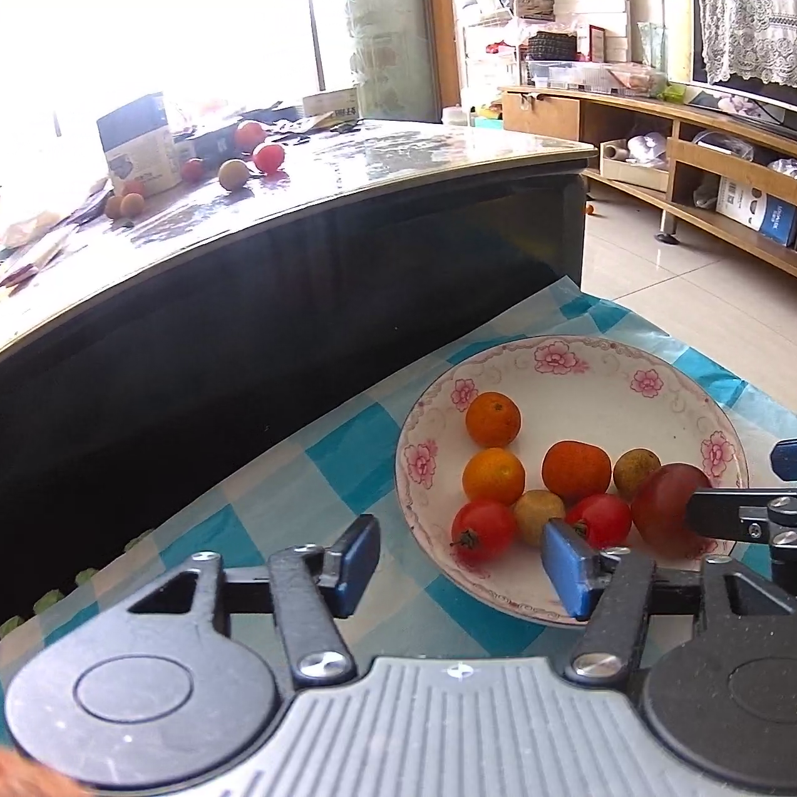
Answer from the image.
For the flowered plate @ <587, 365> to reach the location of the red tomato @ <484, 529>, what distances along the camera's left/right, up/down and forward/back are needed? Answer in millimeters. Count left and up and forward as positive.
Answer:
[70, -81, -86]
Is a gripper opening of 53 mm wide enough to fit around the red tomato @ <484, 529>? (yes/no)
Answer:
Yes.
